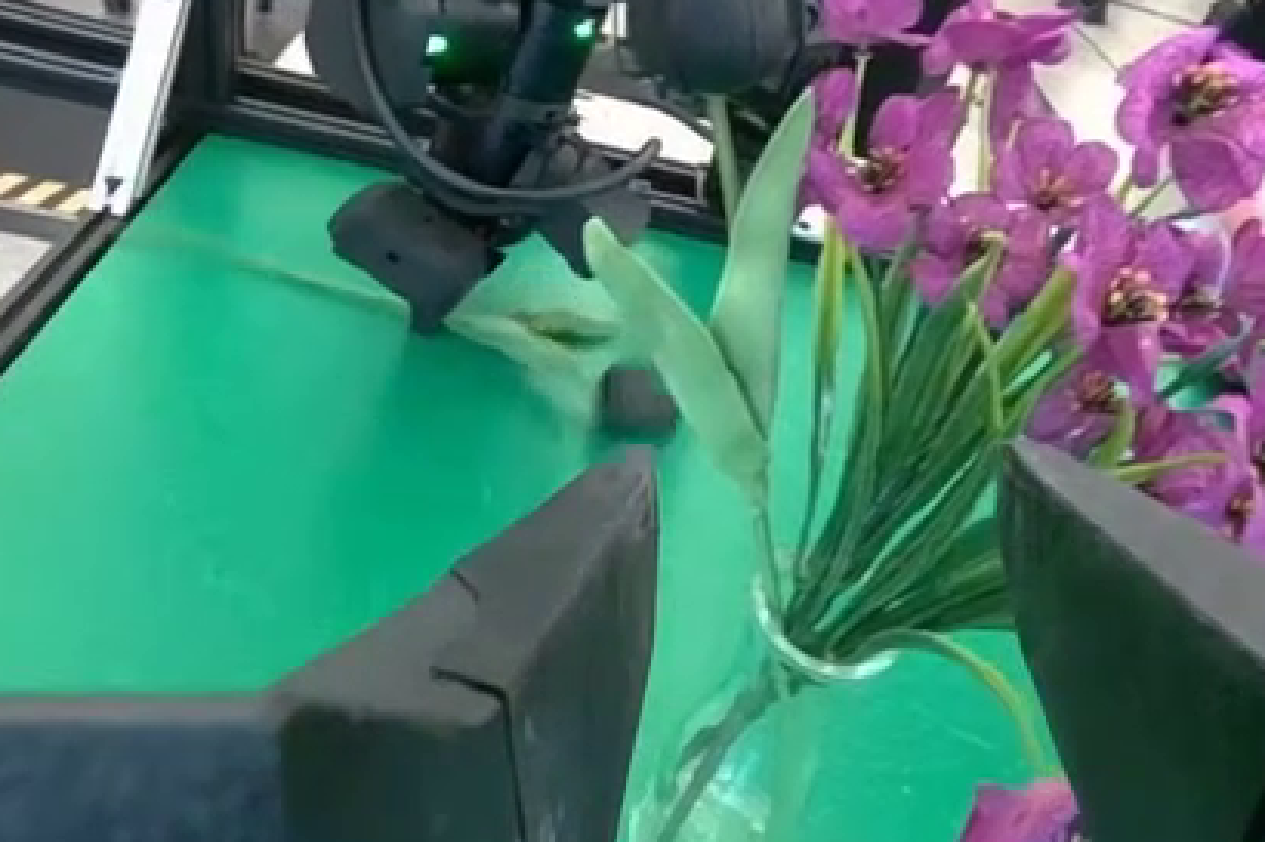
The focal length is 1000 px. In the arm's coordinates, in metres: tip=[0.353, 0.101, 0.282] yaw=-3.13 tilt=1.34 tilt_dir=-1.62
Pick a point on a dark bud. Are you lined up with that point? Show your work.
Dark bud: pixel (637, 399)
Where the gripper would land if lowered vertically: below the image
Gap right in the image ~ 0.010 m
Gap up in the image ~ 0.331 m
Image right, in the arm's axes = (cos(yaw), sin(yaw)) = (cos(-3.13), sin(-3.13)) = (-1.000, -0.012)
Image up, in the arm's axes = (-sin(yaw), cos(yaw)) = (0.012, -1.000)
Move = gap right * image right + gap up * image up = 0.010 * (-1.000, -0.012) + 0.331 * (0.012, -1.000) = (-0.006, -0.331) m
Target = tip + move = (0.353, 0.101) + (-0.006, -0.331) = (0.347, -0.230) m
Distance to move = sqrt((-0.006)**2 + (-0.331)**2) = 0.331 m
Lined up (within 0.02 m)? 0.331 >= 0.02, so no
